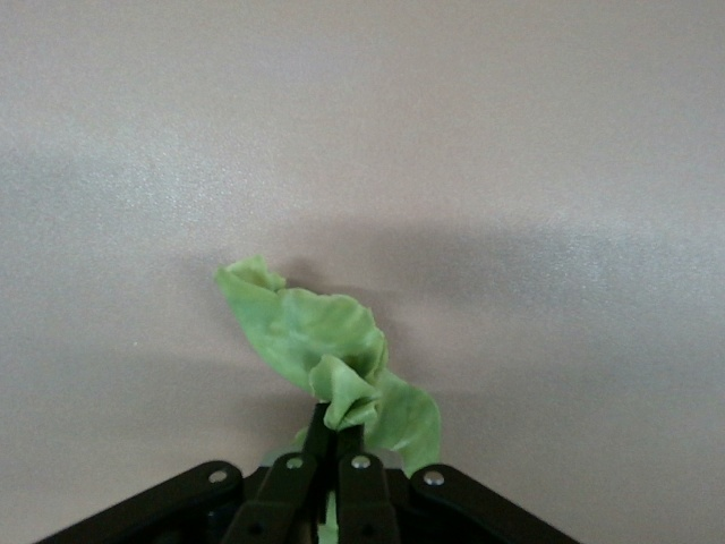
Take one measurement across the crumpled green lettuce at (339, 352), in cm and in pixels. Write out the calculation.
Actual size ≈ 3.7 cm
Endpoints: (302, 389), (374, 319)
Size in pixels = √((374 − 302)² + (389 − 319)²) = 100 px
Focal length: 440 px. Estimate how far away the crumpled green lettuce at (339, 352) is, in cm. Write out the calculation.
Distance = focal length × actual size / size in pixels = 440 × 3.7 / 100 = 16.3 cm
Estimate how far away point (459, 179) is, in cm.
17.7
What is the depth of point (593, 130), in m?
0.177
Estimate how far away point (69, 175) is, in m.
0.169
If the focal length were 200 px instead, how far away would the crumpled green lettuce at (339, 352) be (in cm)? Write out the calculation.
Distance = focal length × actual size / size in pixels = 200 × 3.7 / 100 = 7.4 cm
